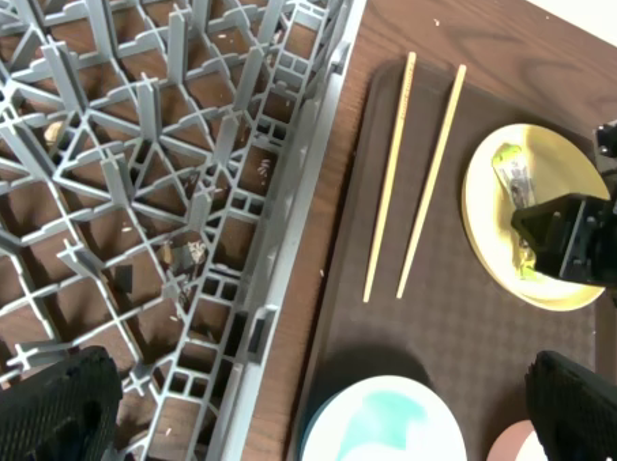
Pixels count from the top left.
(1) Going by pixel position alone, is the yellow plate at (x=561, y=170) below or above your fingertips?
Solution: Above.
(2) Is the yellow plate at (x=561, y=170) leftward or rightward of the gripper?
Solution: Right!
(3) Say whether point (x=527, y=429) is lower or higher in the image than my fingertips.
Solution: Lower.
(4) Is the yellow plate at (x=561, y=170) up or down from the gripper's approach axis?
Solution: Down.
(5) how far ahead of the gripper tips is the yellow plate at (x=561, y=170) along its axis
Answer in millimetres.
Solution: 362 millimetres forward.
